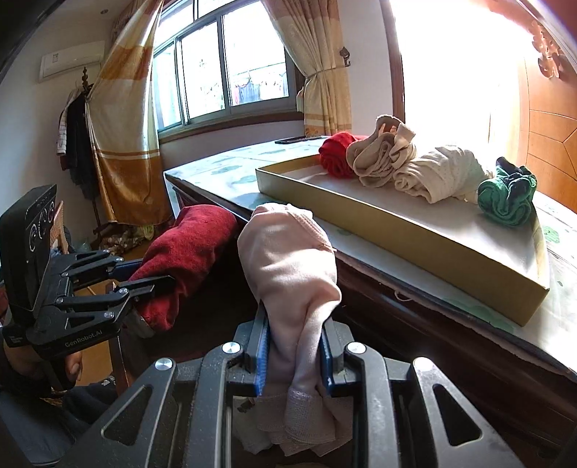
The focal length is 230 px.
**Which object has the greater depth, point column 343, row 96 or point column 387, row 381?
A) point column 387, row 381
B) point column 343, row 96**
B

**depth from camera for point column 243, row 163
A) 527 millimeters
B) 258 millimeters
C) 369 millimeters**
A

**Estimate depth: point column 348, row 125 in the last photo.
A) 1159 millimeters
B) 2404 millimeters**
A

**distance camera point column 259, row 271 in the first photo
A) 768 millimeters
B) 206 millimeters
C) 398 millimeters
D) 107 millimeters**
D

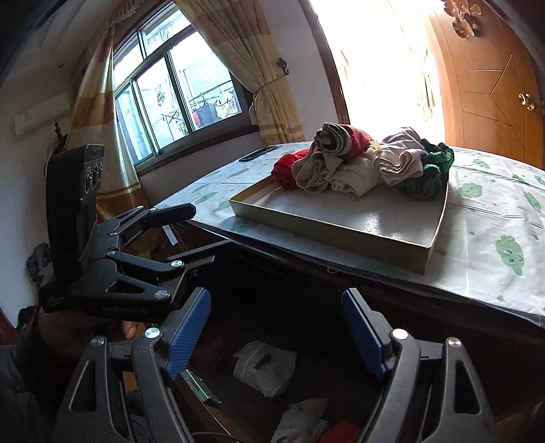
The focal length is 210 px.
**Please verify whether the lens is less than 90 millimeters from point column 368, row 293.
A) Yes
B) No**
B

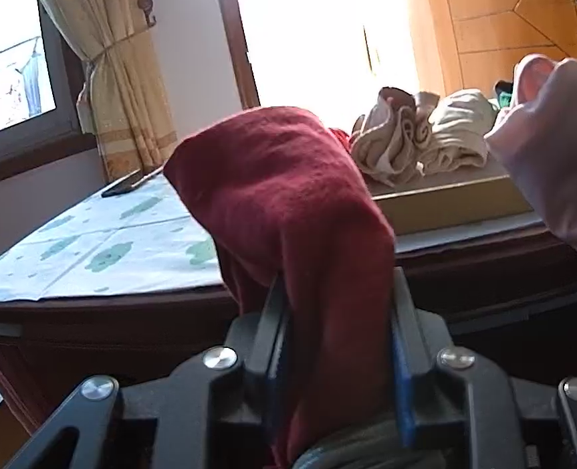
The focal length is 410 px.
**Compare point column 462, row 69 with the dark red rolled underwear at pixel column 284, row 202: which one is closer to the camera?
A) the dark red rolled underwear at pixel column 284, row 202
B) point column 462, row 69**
A

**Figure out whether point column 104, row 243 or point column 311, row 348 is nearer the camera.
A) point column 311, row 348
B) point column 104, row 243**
A

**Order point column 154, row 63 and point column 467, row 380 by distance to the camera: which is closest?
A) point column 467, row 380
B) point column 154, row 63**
A

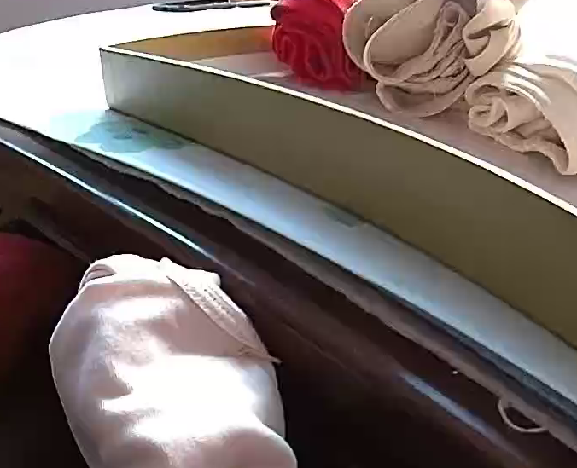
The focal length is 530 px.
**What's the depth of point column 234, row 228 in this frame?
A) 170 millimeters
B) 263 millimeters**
A

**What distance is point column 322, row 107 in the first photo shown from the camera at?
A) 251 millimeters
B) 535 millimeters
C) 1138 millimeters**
C

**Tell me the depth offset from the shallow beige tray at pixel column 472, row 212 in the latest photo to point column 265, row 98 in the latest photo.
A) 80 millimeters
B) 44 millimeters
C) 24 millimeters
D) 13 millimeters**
B

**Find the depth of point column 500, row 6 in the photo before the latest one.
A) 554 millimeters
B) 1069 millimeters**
B

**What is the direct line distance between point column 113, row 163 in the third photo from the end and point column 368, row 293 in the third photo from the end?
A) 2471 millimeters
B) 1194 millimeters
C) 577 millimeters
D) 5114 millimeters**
A

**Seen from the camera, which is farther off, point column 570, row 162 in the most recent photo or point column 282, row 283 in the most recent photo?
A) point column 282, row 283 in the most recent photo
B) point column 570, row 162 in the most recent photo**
B

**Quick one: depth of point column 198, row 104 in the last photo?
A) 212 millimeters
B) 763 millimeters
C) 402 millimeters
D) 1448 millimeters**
A

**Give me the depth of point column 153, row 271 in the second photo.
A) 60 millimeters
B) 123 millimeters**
B

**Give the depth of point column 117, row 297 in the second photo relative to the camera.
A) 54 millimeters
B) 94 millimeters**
B

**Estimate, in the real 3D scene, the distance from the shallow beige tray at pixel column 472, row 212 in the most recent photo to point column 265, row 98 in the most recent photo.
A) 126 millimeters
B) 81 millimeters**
B

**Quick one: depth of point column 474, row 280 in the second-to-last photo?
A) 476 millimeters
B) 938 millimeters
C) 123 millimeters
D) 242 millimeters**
D

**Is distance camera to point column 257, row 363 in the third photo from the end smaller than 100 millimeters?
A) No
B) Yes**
A

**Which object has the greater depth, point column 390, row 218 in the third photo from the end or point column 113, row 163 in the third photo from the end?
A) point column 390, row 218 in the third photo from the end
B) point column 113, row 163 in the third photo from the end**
B

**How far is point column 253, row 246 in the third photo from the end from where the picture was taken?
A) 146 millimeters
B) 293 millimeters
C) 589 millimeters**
B

